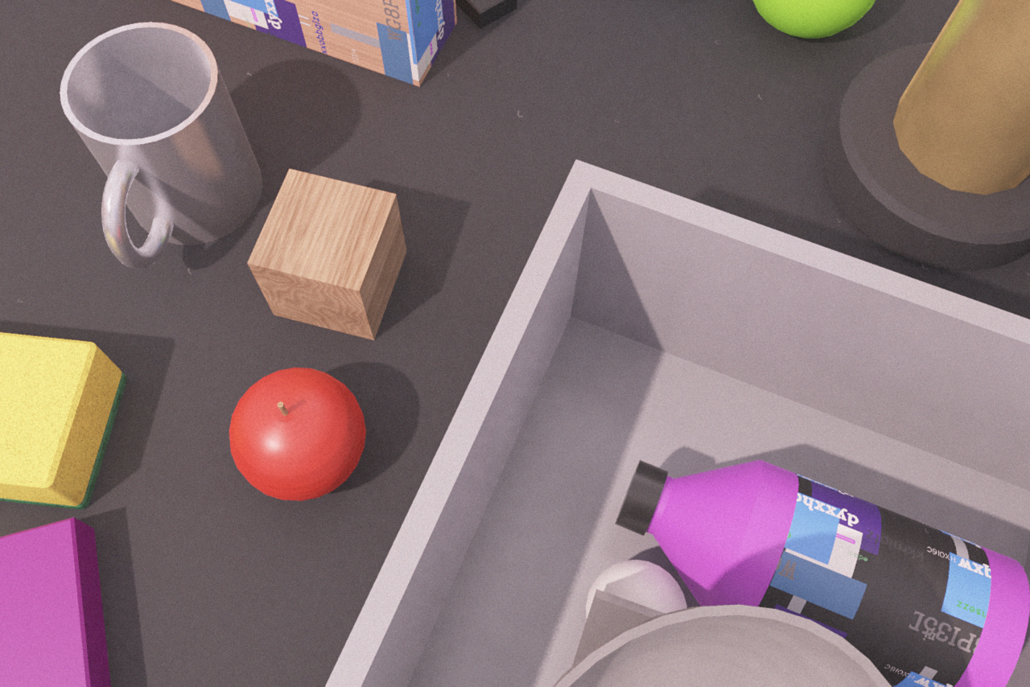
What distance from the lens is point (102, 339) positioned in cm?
46.7

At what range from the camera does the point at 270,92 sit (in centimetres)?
53.3

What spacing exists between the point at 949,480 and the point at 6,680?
42.8cm

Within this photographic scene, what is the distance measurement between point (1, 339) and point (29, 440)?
0.054 meters

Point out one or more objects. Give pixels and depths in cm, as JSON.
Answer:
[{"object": "cube", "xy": [330, 253], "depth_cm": 42.7}]

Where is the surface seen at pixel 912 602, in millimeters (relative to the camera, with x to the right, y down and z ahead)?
(151, 99, 350)

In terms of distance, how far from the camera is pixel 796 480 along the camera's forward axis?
0.379 m

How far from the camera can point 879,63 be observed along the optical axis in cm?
50.3

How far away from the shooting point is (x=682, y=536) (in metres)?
0.377

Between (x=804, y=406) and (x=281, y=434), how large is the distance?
25.1 cm

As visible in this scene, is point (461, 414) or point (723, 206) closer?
point (461, 414)

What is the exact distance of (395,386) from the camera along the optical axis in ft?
1.505

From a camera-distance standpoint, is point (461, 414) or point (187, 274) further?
point (187, 274)

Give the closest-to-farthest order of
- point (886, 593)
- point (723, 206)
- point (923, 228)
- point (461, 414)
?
point (461, 414), point (886, 593), point (923, 228), point (723, 206)

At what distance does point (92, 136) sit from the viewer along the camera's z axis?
0.412m

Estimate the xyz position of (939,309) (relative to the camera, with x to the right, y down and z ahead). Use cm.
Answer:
(16.0, -1.3, 34.6)

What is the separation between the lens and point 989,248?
46.6 centimetres

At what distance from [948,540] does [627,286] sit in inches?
6.71
